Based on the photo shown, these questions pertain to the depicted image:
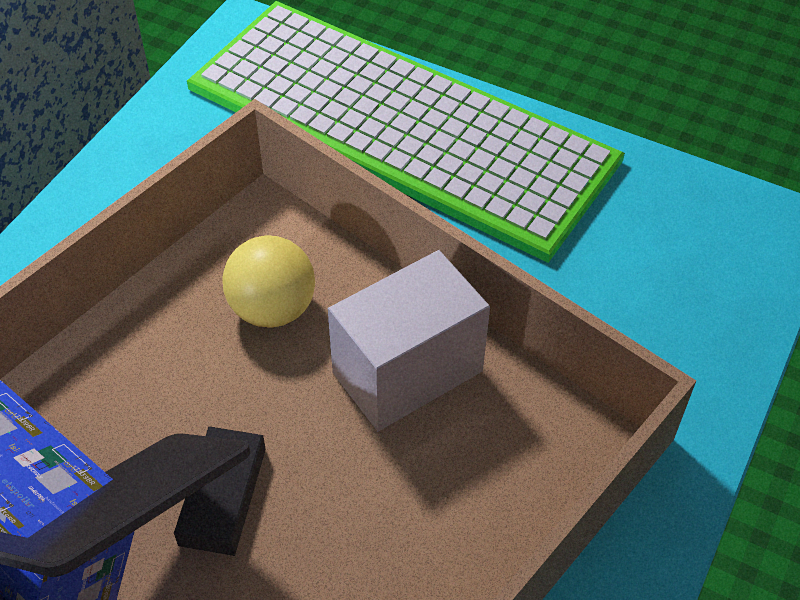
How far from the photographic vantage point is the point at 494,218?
0.902 metres

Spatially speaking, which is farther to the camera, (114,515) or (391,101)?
(391,101)

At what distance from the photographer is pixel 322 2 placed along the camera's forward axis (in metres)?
2.345

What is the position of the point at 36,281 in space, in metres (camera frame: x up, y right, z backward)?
(0.013, -0.252, -0.796)

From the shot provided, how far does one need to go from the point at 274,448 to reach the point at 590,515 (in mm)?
223

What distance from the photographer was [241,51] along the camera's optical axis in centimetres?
101.5

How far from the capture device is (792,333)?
853 millimetres

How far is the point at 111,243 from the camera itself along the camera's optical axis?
838 mm

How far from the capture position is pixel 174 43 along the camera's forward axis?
2267 millimetres

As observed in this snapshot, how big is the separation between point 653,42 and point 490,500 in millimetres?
1699

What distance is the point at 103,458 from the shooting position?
0.784 metres

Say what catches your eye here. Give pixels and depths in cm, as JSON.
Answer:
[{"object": "block", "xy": [221, 501], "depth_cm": 74.1}, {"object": "ball", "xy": [268, 281], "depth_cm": 80.2}]

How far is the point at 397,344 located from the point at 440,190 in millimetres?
212

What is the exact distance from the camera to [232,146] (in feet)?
2.923

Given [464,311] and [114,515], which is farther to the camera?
[464,311]

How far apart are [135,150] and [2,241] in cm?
13.5

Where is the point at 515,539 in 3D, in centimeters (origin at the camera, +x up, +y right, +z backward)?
(-15.6, 7.5, -74.9)
